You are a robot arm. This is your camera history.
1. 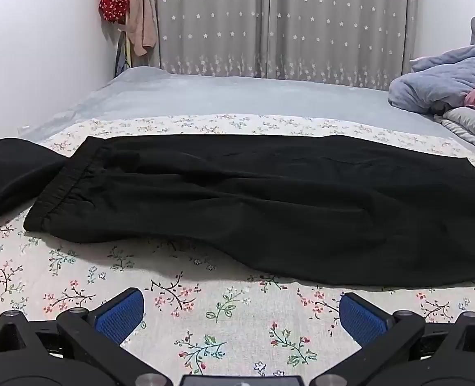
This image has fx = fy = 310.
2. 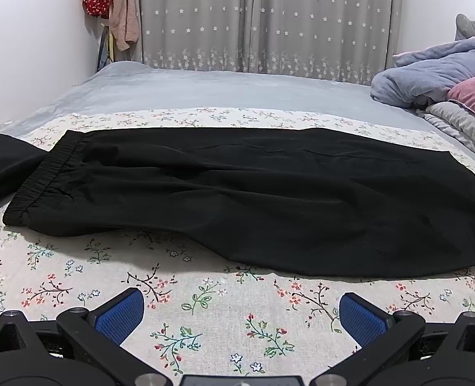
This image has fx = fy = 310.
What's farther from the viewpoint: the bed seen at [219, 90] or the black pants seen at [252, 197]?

the bed

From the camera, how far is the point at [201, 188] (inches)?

16.1in

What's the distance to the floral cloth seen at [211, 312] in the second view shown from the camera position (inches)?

10.2in

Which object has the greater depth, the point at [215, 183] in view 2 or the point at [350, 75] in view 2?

the point at [350, 75] in view 2

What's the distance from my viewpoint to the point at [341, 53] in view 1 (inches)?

81.5in

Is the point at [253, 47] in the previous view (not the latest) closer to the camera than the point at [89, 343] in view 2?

nope

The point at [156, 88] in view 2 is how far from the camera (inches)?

40.2in

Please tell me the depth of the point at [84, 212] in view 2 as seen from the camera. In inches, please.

13.6in

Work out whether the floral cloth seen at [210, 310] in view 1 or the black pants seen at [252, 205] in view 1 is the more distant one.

the black pants

